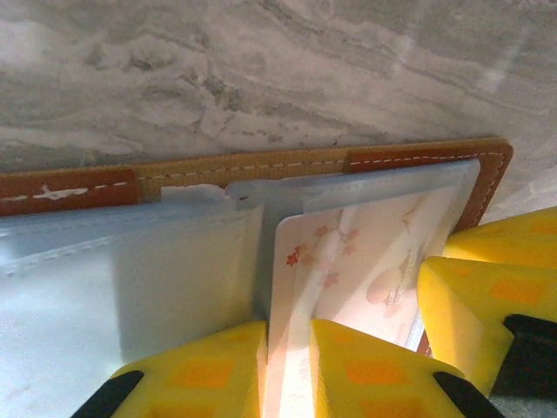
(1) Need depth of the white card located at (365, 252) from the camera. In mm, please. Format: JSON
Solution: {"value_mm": 86}
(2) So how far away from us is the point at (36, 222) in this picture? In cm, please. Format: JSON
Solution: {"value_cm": 5.5}
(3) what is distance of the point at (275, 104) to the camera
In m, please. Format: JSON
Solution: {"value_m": 0.067}
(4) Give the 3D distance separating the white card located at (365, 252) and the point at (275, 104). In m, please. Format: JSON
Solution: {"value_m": 0.043}
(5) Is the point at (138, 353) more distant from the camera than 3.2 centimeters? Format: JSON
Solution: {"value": true}
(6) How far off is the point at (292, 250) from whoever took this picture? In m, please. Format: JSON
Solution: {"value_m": 0.074}
